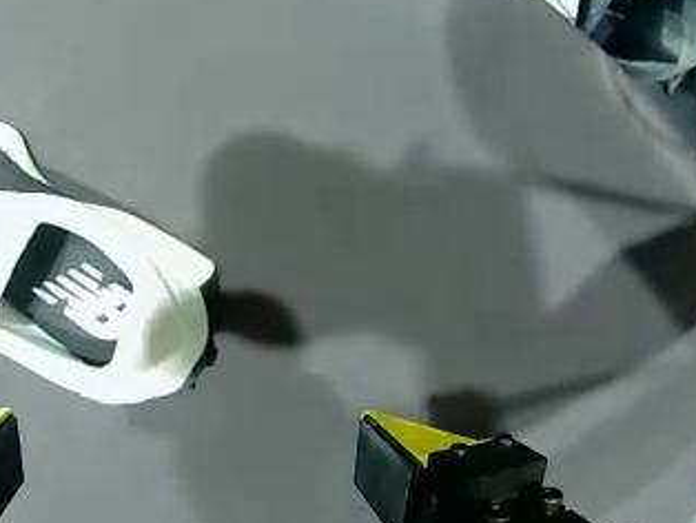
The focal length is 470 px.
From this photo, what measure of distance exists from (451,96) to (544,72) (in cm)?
9.5

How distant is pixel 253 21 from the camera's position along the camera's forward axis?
0.273 m

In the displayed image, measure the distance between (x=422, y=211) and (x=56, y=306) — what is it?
225mm

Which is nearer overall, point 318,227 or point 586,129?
point 318,227

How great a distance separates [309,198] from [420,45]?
0.445ft

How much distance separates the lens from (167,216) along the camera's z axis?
26.4 cm

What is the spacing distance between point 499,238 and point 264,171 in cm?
16.6

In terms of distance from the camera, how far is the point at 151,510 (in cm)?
26.6

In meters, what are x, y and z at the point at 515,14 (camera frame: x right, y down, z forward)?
(0.146, -0.187, 0.321)

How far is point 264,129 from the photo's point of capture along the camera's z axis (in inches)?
10.89

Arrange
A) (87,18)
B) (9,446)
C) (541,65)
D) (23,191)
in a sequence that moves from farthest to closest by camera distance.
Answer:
(541,65) → (87,18) → (23,191) → (9,446)

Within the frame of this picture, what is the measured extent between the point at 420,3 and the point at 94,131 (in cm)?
24.3

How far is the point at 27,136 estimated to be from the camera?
24.0cm

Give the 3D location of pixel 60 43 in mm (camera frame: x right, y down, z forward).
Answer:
(-180, -148, 243)

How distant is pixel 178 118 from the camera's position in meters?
0.264

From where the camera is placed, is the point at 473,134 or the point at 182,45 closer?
the point at 182,45

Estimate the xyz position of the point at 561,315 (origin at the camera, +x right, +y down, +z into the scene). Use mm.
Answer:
(167, 40, 331)

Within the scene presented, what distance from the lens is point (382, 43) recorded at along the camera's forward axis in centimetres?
29.4

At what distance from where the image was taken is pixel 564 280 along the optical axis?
33.1 centimetres

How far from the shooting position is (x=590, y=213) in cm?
33.7

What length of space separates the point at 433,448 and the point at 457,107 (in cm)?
26.2

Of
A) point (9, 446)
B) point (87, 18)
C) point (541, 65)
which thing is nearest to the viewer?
point (9, 446)
